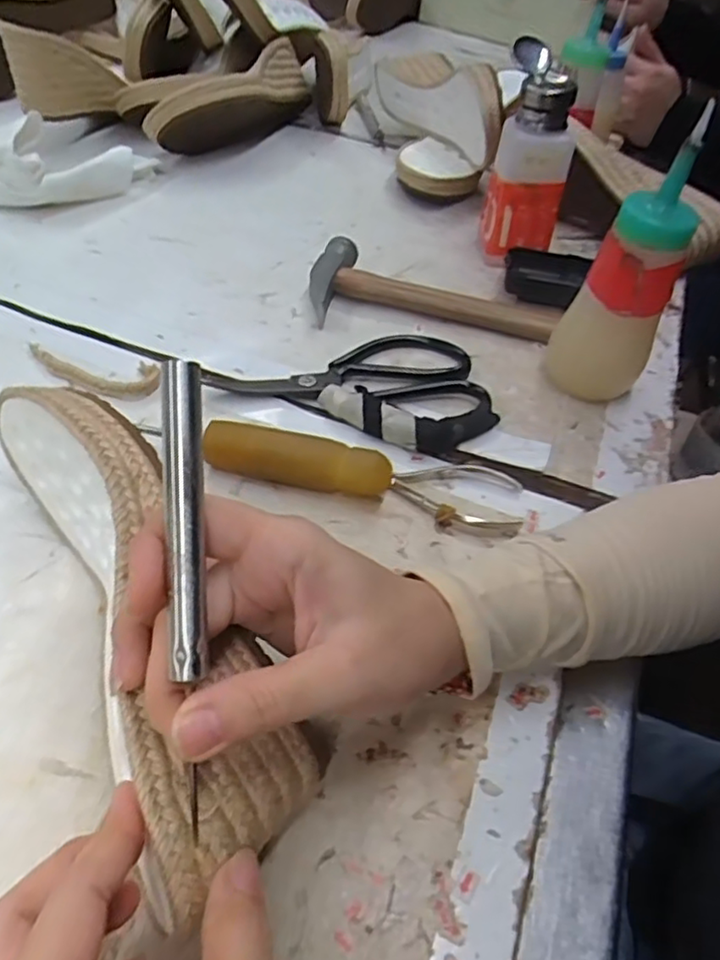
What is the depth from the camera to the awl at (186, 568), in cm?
20.7
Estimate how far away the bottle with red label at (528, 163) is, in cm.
52.6
